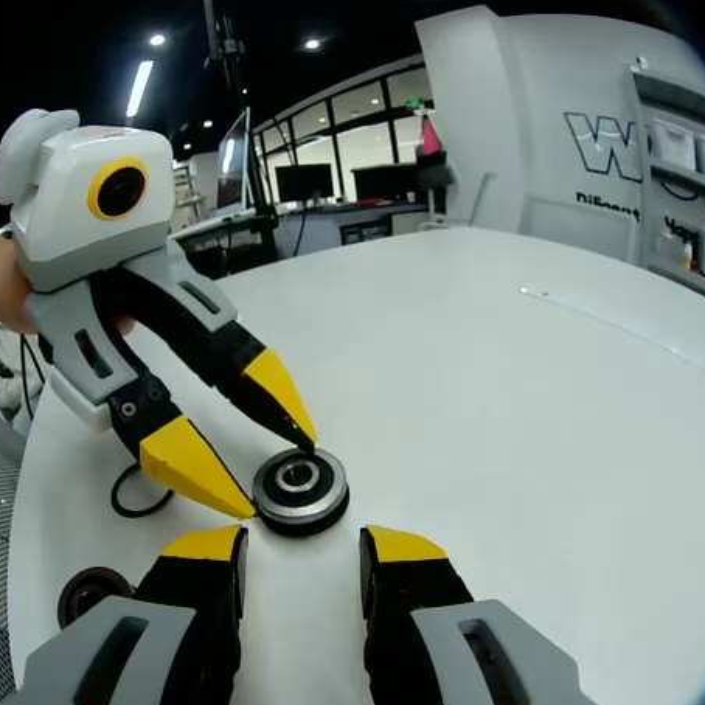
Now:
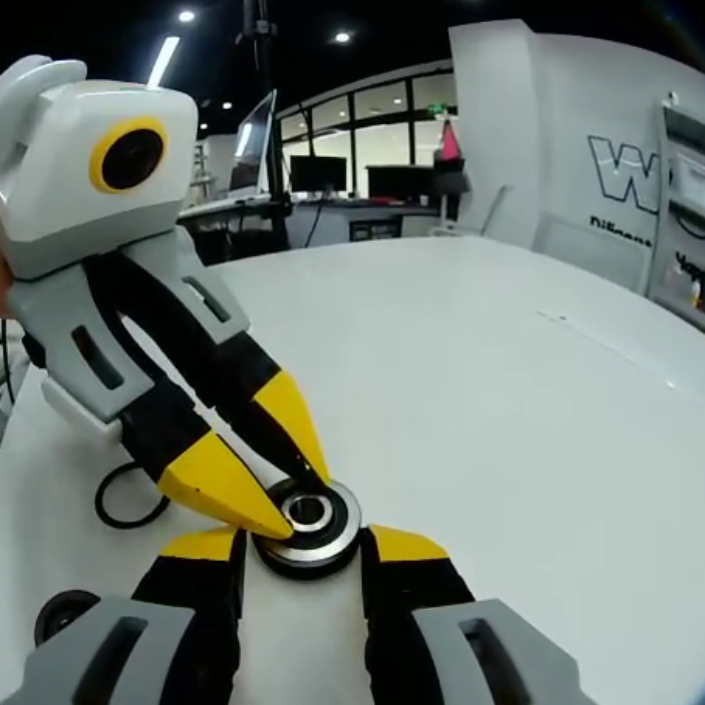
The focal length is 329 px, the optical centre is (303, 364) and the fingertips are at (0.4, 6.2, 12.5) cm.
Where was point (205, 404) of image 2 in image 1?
[207, 384]
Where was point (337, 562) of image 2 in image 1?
[325, 519]
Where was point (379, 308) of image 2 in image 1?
[364, 304]
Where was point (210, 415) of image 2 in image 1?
[209, 394]
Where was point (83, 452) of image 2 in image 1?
[98, 456]
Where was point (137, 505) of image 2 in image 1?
[146, 498]
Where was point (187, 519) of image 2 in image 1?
[188, 512]
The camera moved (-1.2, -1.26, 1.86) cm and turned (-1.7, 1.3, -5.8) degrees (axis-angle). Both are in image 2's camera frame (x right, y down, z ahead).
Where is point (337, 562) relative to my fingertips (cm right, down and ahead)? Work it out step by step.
Same point in image 1: (325, 519)
Lens distortion: too large to triangulate
Depth: about 10.5 cm
Right of the camera: about 1.2 cm
Down from the camera: about 7.3 cm
Offset = (right, down, depth) - fingertips = (1.2, 7.3, 10.5) - (0.4, 6.2, 12.5) = (0.8, 1.1, -2.0) cm
Between the fingers? maybe
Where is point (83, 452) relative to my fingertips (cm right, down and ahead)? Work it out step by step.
Same point in image 1: (98, 456)
Lens distortion: too large to triangulate
Depth: about 16.4 cm
Right of the camera: about -13.6 cm
Down from the camera: about 5.4 cm
Offset = (right, down, depth) - fingertips = (-13.6, 5.4, 16.4) - (0.4, 6.2, 12.5) = (-14.0, -0.8, 3.9) cm
Between the fingers? no
